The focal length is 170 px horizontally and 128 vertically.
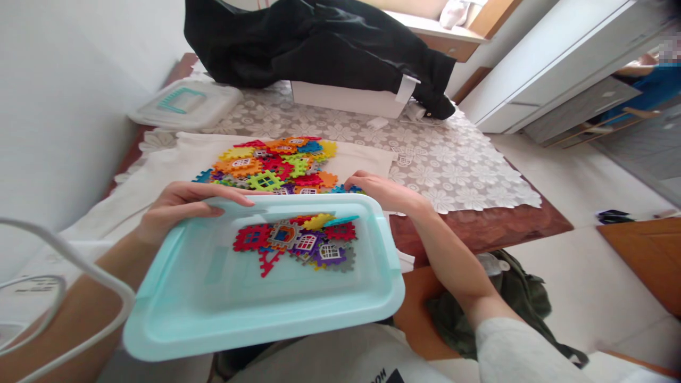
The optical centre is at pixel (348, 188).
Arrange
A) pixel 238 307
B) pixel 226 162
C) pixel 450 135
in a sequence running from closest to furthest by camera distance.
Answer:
pixel 238 307, pixel 226 162, pixel 450 135

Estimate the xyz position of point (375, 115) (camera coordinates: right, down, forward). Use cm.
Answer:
(8.8, -32.1, 56.0)

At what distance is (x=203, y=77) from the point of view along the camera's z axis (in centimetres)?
50.6

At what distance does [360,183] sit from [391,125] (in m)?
0.367

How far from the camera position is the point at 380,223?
0.729ft

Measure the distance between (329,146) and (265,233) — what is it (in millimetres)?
289

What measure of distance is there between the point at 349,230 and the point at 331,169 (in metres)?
0.193

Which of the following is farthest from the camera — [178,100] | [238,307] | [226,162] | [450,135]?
[450,135]

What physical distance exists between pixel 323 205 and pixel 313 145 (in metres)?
0.222

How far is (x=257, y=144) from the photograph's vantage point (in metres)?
0.360

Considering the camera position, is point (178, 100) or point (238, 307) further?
point (178, 100)

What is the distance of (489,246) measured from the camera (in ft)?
1.237

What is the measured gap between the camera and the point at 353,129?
1.659ft

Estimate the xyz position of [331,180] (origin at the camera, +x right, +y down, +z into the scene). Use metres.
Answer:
(-0.039, -0.023, 0.381)

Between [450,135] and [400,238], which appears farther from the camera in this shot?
[450,135]

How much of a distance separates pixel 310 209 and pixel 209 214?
4.86 inches

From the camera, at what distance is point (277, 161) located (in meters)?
0.346

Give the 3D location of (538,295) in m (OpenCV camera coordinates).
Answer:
(0.628, 0.470, 0.556)

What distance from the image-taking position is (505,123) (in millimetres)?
2025

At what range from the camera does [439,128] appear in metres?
0.593

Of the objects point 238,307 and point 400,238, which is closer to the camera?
point 238,307

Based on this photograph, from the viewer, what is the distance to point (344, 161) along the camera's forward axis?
1.388 feet

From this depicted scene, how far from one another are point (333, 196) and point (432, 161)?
0.376 metres
